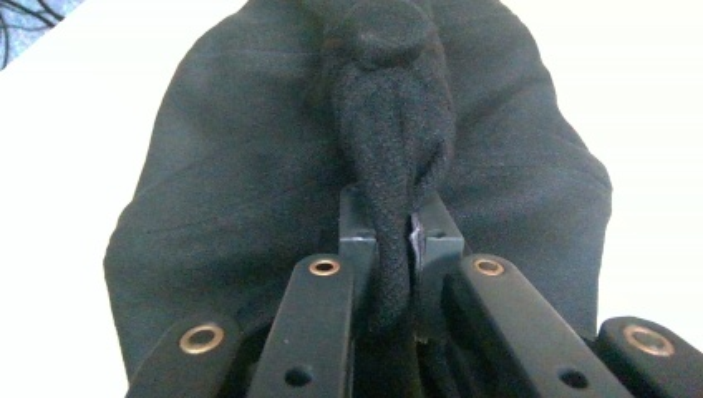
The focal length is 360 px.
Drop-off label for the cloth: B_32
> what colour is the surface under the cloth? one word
White
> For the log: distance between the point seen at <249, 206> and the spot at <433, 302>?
7.4 cm
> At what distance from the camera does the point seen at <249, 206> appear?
12.9 cm
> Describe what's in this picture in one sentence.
A gripper's jaws are pinching a bunched-up piece of dark fabric over a plain white surface, with some cables in the top left corner.
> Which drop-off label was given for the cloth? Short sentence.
The cloth's drop-off label is B_32.
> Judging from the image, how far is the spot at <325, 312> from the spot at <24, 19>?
151.5 cm
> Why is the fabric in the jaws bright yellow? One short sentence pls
It isn't yellow, the fabric is dark, close to black.
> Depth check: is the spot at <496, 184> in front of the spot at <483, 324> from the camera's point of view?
no
